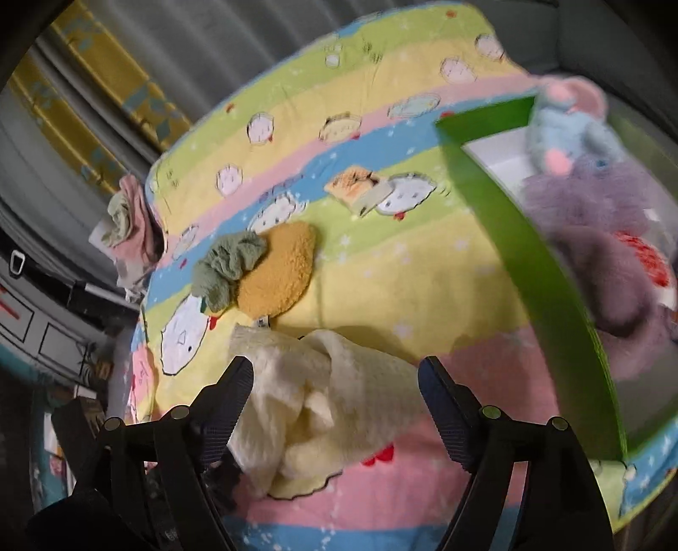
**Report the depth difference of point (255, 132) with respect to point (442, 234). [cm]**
Roughly 26.8 cm.

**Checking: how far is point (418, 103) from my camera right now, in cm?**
Approximately 36.7 cm.

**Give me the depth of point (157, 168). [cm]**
I'd estimate 55.4 cm.

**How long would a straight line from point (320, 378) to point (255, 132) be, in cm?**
Around 54.3 cm.

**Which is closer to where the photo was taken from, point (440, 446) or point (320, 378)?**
Point (440, 446) sits closer.

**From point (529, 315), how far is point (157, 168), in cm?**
approx 84.2 cm

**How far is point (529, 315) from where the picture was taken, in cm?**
Point (529, 315) sits about 14.2 cm away.

